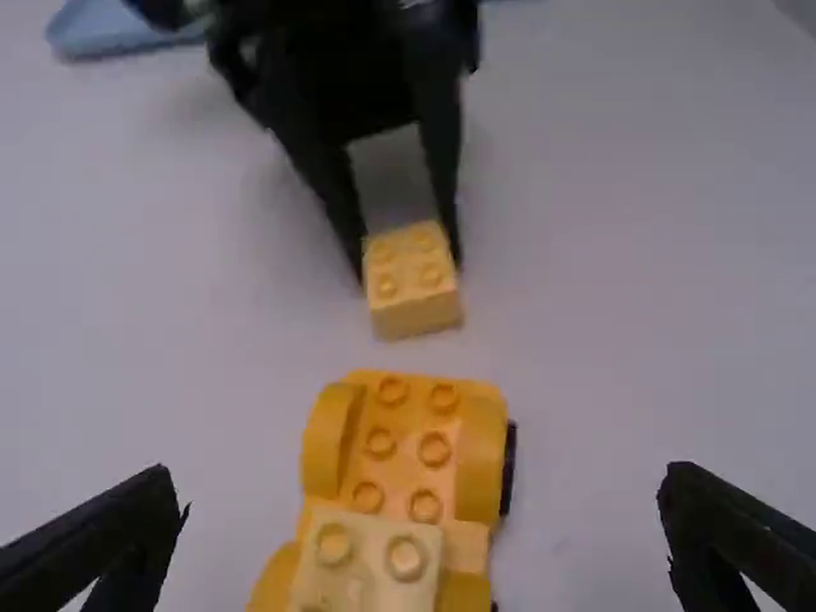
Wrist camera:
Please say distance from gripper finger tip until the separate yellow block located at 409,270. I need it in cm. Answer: 10.1
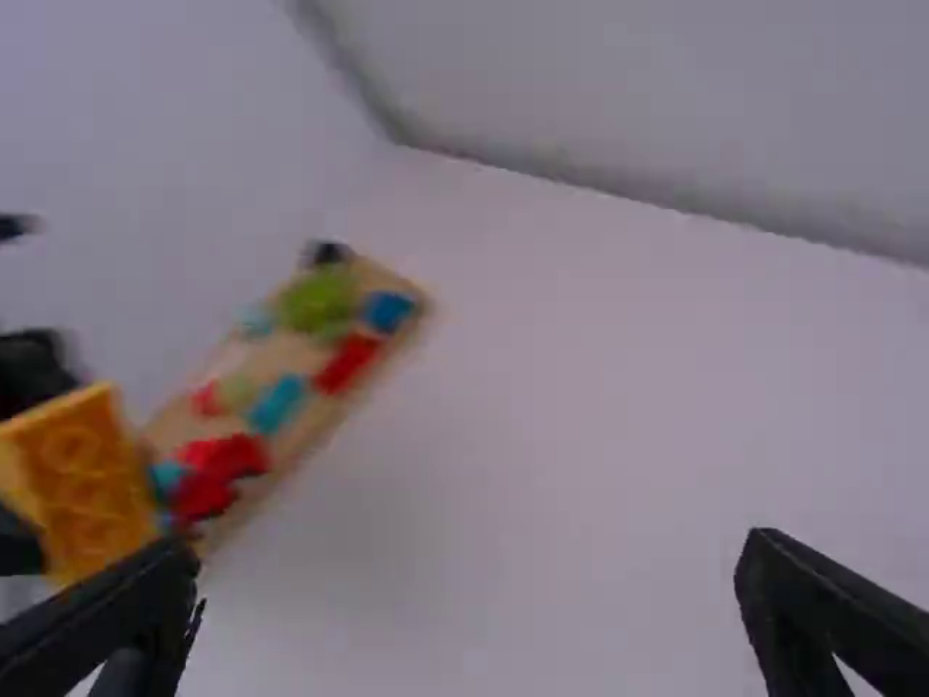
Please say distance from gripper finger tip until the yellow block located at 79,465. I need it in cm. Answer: 14.0
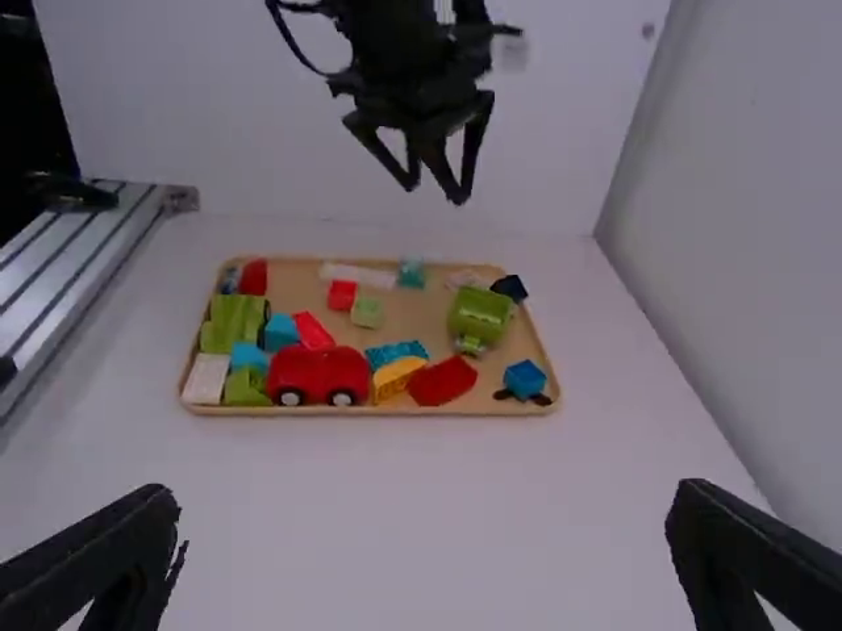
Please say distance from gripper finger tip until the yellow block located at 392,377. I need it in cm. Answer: 39.9
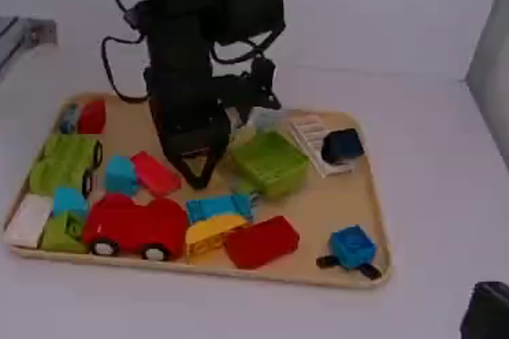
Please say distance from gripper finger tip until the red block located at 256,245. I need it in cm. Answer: 42.2
